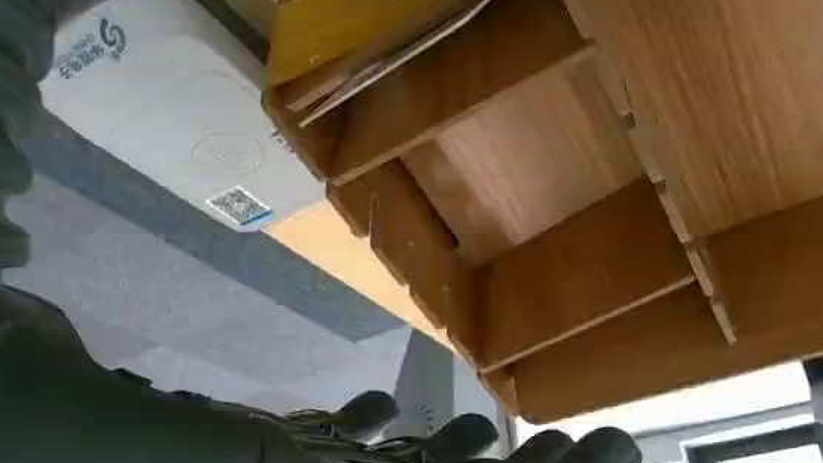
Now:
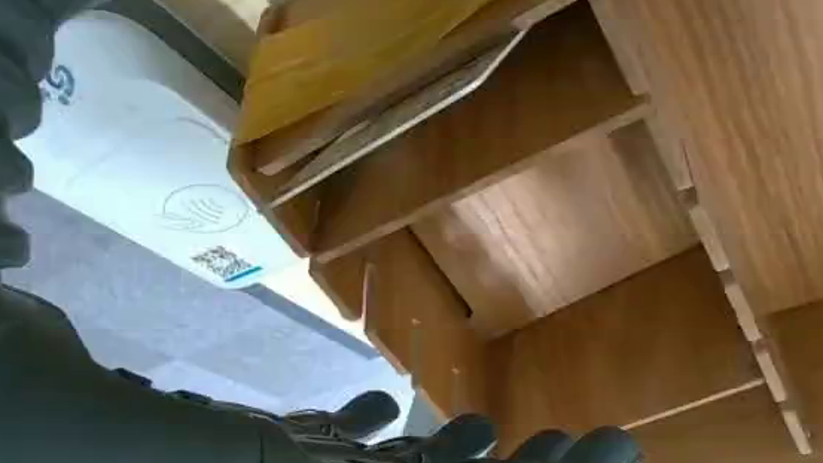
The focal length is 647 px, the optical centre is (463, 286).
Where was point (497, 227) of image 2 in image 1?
[479, 165]
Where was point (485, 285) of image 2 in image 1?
[469, 217]
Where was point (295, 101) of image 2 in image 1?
[316, 51]
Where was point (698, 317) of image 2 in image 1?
[645, 233]
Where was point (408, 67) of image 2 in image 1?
[408, 20]
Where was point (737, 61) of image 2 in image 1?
[669, 19]
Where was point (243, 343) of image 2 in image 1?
[229, 328]
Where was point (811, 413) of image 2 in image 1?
[739, 311]
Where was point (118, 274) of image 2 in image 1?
[104, 260]
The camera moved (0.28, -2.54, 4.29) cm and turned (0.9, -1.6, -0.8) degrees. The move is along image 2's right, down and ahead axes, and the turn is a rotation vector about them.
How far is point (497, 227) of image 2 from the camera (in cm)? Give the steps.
Match in image 1: (479, 165)
Lens distortion: small
Corrected for the turn = (479, 165) rotated by (-0.9, 1.6, 0.8) degrees = (499, 176)
Parallax in y = 176 − 227 = -51 px
Pixels from centre = 176 − 286 = -110 px
Depth = (focal length × move down − pixels from centre × move ahead) ÷ parallax = (647 × (-2.54) − (-110) × 4.29) ÷ (-51) = (-1643.38 − (-471.9)) ÷ (-51) = -1171.48 ÷ (-51) = 23.0 cm
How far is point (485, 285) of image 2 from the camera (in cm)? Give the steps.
Match in image 1: (469, 217)
Lens distortion: small
Corrected for the turn = (469, 217) rotated by (-0.9, 1.6, 0.8) degrees = (488, 227)
Parallax in y = 227 − 285 = -58 px
Pixels from centre = 227 − 286 = -59 px
Depth = (focal length × move down − pixels from centre × move ahead) ÷ parallax = (647 × (-2.54) − (-59) × 4.29) ÷ (-58) = (-1643.38 − (-253.11)) ÷ (-58) = -1390.27 ÷ (-58) = 24.0 cm
